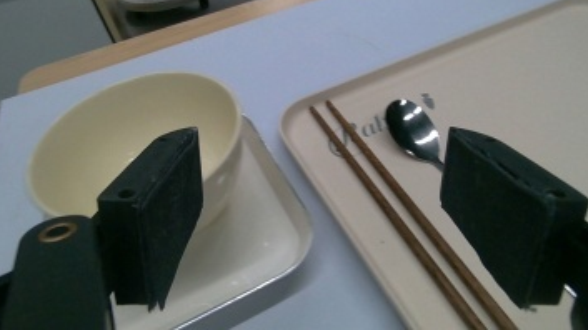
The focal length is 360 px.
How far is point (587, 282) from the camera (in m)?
0.063
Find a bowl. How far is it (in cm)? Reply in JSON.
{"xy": [164, 102], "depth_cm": 25.4}
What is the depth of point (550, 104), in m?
0.278
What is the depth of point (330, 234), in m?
0.221
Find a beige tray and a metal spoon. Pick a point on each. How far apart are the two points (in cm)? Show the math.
Beige tray: pixel (530, 82), depth: about 29.8 cm
Metal spoon: pixel (410, 125), depth: about 25.4 cm
Offset across the image: about 12.2 cm
Depth offset = 29.8 - 25.4 = 4.4 cm
Straight-line distance = sqrt(offset across the image^2 + depth offset^2) = sqrt(12.2^2 + 4.4^2) = 13.0 cm
